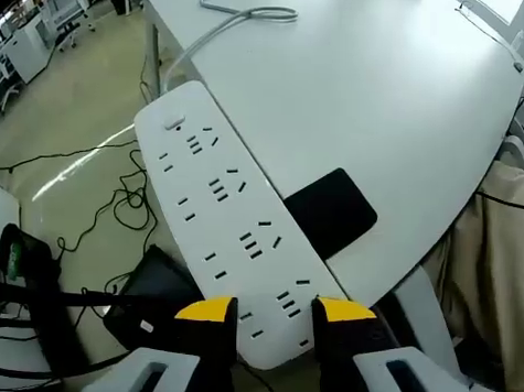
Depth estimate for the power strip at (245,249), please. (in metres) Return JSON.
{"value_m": 0.134}
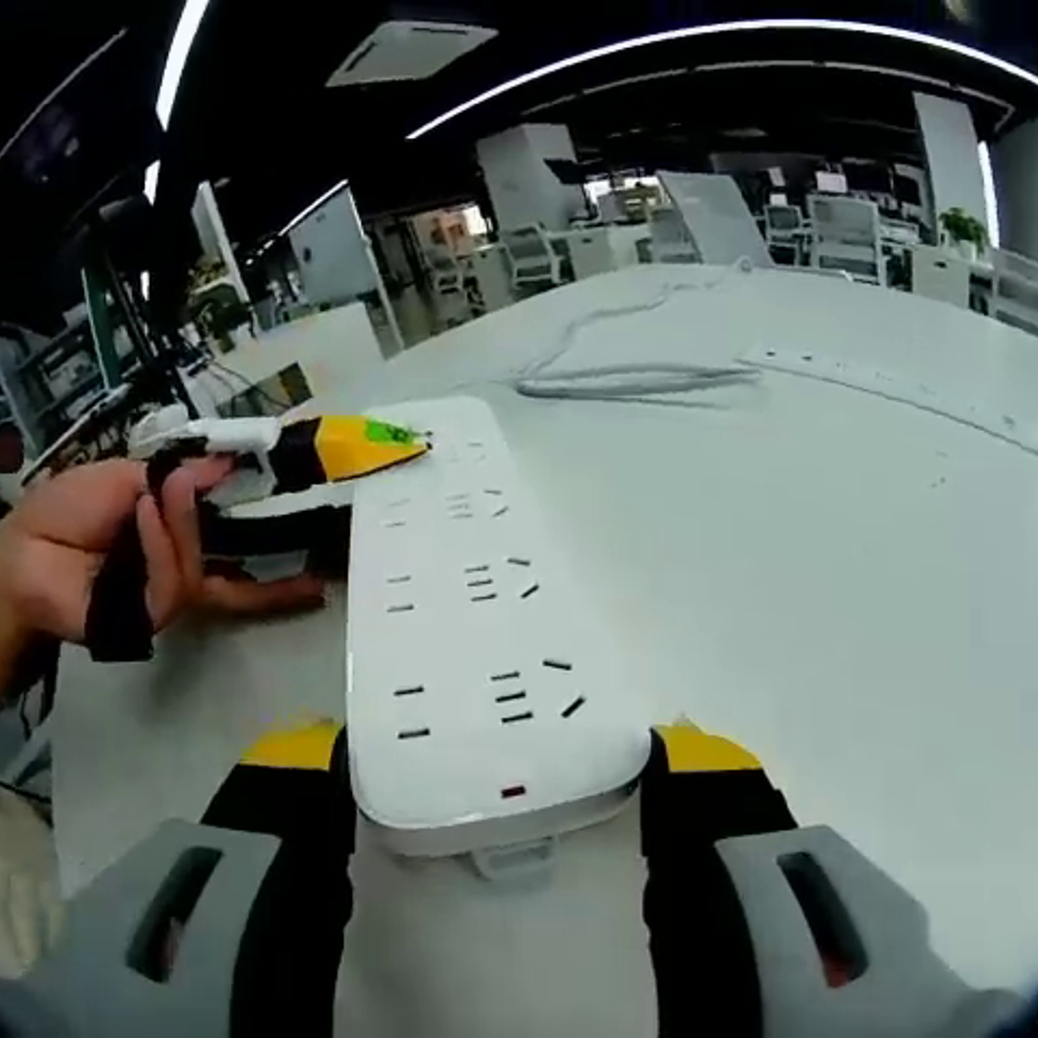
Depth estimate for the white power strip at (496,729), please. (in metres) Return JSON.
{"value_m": 0.098}
